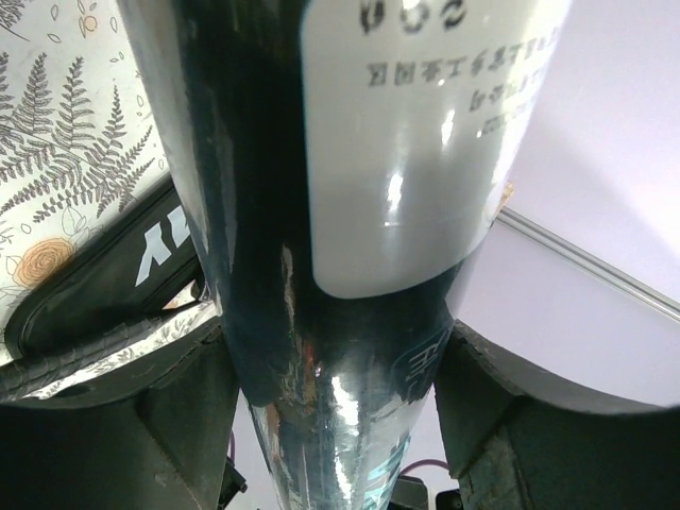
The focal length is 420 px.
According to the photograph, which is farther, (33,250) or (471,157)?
(33,250)

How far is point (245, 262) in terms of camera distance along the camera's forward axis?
0.250 ft

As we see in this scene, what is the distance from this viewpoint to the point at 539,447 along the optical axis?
6.4 cm

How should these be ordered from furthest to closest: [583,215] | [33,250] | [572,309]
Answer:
[572,309]
[583,215]
[33,250]

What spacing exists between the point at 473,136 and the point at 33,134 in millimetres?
258

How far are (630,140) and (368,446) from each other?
2.345 ft

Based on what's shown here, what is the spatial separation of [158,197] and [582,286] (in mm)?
947

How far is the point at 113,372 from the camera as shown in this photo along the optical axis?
8.3cm

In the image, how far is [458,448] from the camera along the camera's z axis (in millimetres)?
105

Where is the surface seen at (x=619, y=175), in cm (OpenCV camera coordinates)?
(47.6, -14.2, 70.0)

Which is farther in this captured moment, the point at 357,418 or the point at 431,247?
the point at 357,418

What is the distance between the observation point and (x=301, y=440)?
0.373 feet

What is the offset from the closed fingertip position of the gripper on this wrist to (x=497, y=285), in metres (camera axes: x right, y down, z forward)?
(0.367, 0.042, 0.816)

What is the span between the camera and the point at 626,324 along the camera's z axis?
0.922m

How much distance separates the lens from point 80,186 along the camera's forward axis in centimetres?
27.3

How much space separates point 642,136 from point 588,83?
0.119 m

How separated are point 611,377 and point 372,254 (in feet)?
3.409

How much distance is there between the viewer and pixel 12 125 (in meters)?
0.216

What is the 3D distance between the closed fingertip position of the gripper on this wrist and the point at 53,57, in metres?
0.206

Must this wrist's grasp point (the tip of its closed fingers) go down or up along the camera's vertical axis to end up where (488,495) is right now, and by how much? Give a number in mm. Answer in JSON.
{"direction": "down", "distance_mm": 30}

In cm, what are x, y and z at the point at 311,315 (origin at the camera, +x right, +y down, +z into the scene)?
(-0.6, 1.1, 8.1)

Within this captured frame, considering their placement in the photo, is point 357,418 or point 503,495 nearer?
point 503,495

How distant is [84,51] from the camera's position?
0.227 meters

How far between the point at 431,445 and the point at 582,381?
365mm

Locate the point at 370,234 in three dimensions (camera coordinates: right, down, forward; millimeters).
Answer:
(5, -4, 69)

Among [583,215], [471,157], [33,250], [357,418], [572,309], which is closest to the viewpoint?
[471,157]

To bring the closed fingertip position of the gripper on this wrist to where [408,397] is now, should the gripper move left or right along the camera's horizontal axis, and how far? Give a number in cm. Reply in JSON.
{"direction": "right", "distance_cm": 2.0}
